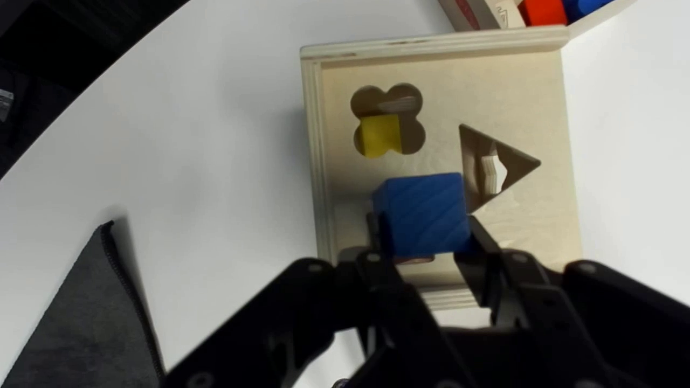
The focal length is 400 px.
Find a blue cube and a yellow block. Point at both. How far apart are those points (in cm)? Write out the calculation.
Blue cube: at (428, 212), depth ≈ 15.2 cm
Yellow block: at (380, 135), depth ≈ 21.0 cm
Difference across the image ≈ 4.1 cm
Depth difference = 21.0 − 15.2 = 5.8 cm
Total distance = √(difference across the image² + depth difference²) = √(4.1² + 5.8²) = 7.1 cm
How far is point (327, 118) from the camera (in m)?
0.21
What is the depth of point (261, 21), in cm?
34.2
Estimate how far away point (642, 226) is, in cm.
34.5
